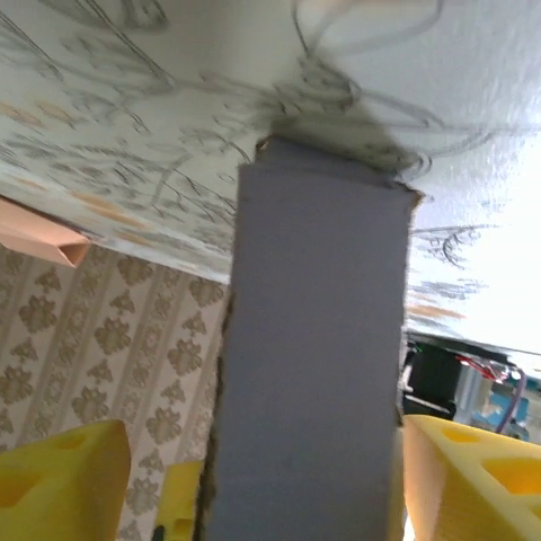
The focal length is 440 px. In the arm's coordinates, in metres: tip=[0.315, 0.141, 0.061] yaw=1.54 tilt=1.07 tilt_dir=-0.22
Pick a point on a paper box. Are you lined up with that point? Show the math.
Paper box: at (317, 372)
Going straight down, the gripper lands at: (340, 198)
Gap right in the image ≈ 0.003 m
Gap up in the image ≈ 0.025 m (measured in the arm's xy plane; from this camera angle, the point appears below the landing spot)
Image right, in the arm's axes = (cos(yaw), sin(yaw)) = (cos(1.54), sin(1.54)) = (0.031, 1.000)
Image up, in the arm's axes = (-sin(yaw), cos(yaw)) = (-1.000, 0.031)
Move = gap right × image right + gap up × image up = 0.003 × (0.031, 1.000) + 0.025 × (-1.000, 0.031) = (-0.025, 0.004) m
New position = tip + move = (0.315, 0.141) + (-0.025, 0.004) = (0.290, 0.145) m
Length of the move = √((-0.025)² + 0.004²) = 0.025 m
Lined up (within 0.02 m)? 0.025 ≥ 0.02, so no
